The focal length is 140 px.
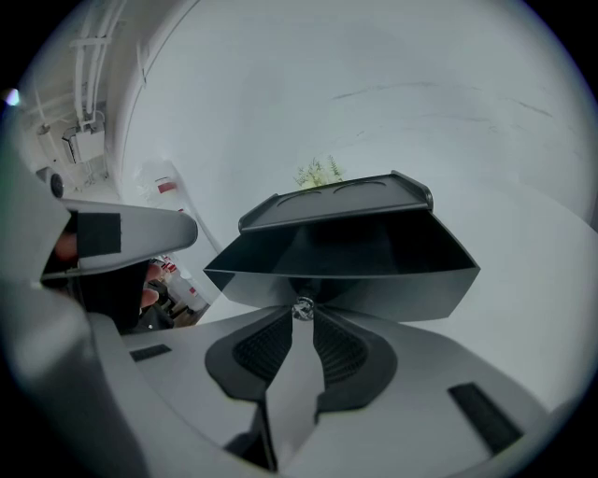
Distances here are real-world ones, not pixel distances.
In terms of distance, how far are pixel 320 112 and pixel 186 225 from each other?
51.9 centimetres

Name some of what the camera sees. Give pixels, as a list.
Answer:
- small silvery knob (301, 307)

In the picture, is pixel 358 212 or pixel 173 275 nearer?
pixel 358 212

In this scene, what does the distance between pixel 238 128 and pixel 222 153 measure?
15.5cm

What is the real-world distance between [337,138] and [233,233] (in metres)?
0.789

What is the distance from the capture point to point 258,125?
45.4 cm

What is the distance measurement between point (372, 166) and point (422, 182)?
18.5 centimetres

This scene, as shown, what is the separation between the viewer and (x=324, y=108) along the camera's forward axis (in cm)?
36.1

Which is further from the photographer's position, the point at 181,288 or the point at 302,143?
the point at 181,288

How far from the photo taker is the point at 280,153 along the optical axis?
0.496 meters

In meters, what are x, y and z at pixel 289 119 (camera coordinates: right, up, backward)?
(-0.043, 0.419, -0.412)

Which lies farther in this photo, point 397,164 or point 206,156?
point 206,156

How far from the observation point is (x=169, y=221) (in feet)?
0.199

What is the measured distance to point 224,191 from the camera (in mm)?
695

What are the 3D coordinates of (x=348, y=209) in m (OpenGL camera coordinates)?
(0.052, 0.031, -0.150)

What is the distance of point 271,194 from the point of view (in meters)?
0.612

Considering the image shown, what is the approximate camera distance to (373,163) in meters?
0.411

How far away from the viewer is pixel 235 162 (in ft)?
1.894
